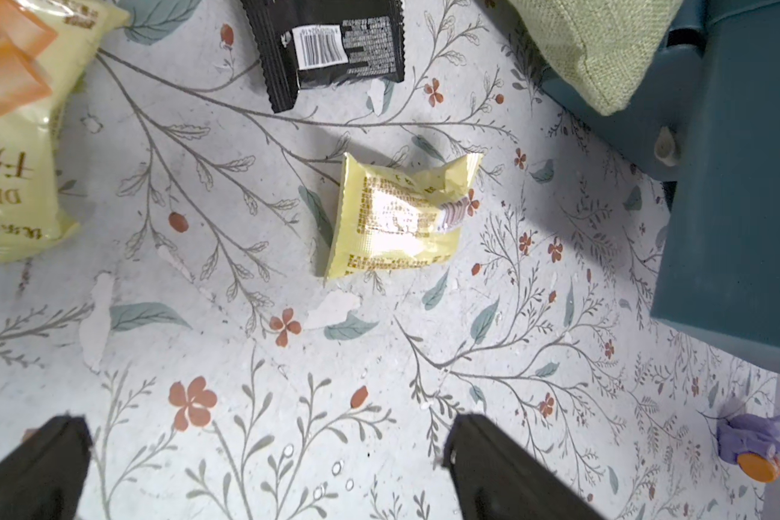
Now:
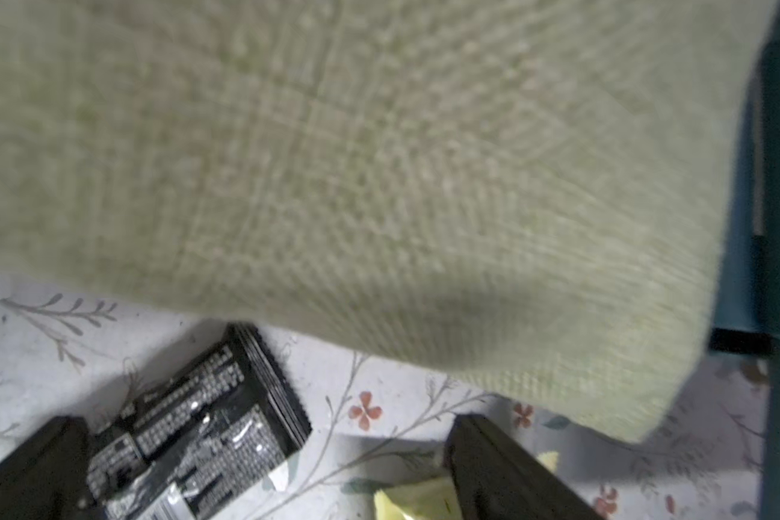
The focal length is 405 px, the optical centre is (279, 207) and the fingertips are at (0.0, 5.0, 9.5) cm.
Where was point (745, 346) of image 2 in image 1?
[691, 41]
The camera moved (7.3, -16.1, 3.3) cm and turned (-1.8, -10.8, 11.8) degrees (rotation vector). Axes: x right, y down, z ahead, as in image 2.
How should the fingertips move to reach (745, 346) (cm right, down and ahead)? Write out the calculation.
Match in image 1: (691, 41)
Lens distortion: small
With the camera's turn undone = (691, 41) rotated by (1.8, 10.8, -11.8) degrees = (835, -131)
Shift in y = -131 - 346 = -477 px
Pixels from centre = -131 - 207 = -338 px
Depth = (focal length * move down - pixels from centre * move ahead) / shift = (405 * (-16.1) - (-338) * 3.3) / (-477) = (-6520.5 - (-1115.4)) / (-477) = -5405.1 / (-477) = 11.3 cm
Right of the camera: about 13.1 cm
Down from the camera: about 3.6 cm
Offset = (right, down, depth) - fingertips = (13.1, 3.6, 11.3) - (0.0, 5.0, 9.5) = (13.1, -1.4, 1.8) cm
Would the fingertips close on that exact spot? no
